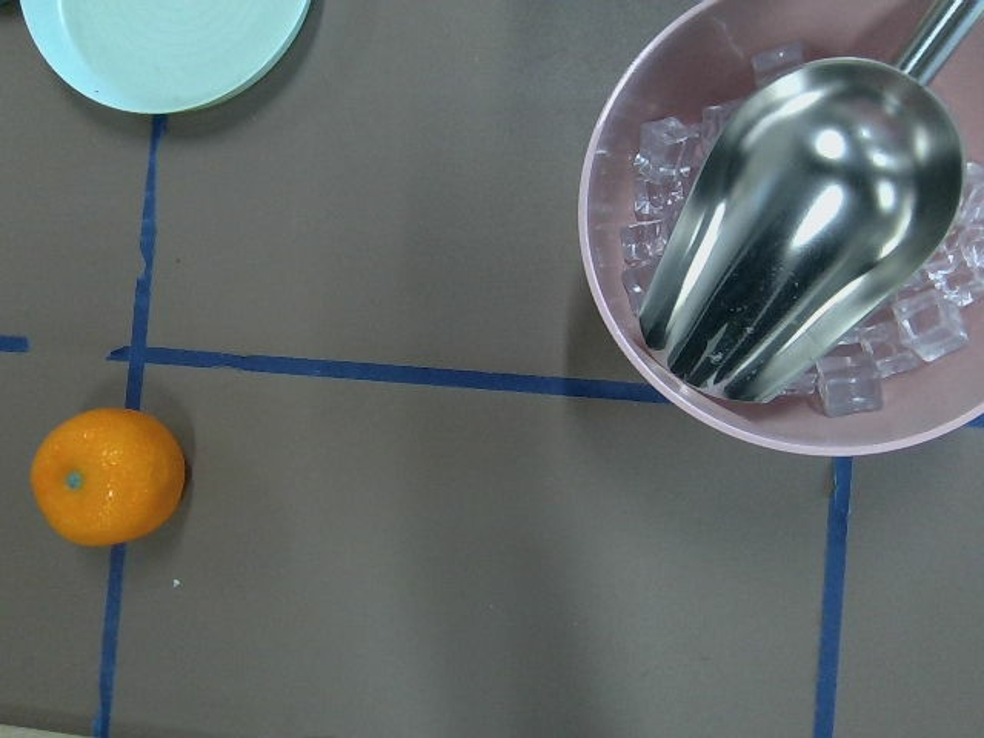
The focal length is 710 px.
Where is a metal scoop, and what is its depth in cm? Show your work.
Position in the image: (827, 185)
Endpoints: (744, 103), (912, 271)
Apparent size = sqrt((912 - 744)^2 + (271 - 103)^2) = 238 px
Physical size ≈ 9.7 cm
Distance from the camera = focal length * physical size / apparent size = 710 * 9.7 / 238 = 28.9 cm
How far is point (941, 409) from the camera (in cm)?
29.2
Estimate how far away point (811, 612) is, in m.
0.375
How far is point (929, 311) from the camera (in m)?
0.324
